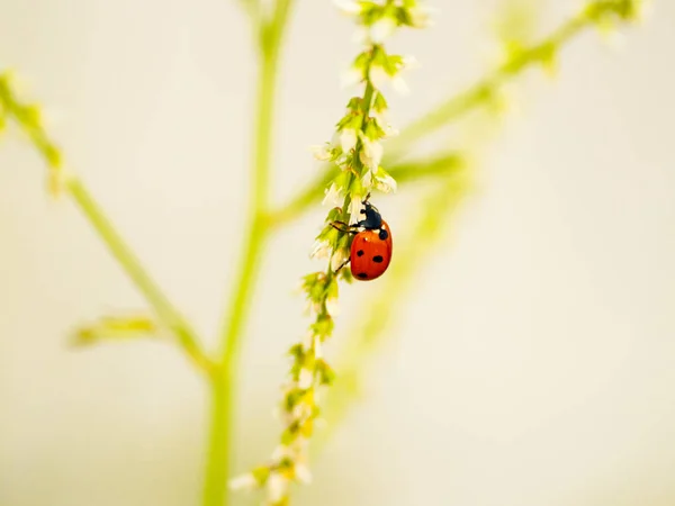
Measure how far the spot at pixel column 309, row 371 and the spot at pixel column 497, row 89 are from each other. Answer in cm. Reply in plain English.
roughly 3.9cm
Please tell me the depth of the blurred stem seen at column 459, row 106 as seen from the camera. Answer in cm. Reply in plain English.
It's 10.7cm away.
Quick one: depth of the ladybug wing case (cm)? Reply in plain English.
It's 9.5cm away.
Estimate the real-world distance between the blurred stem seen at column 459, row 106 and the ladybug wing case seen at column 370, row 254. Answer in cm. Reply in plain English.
My estimate is 2.2cm.
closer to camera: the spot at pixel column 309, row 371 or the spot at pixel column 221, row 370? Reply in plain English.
That's the spot at pixel column 309, row 371.
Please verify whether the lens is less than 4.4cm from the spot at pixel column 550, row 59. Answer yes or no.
no
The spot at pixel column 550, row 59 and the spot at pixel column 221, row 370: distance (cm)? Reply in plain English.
About 4.7cm, straight-line.
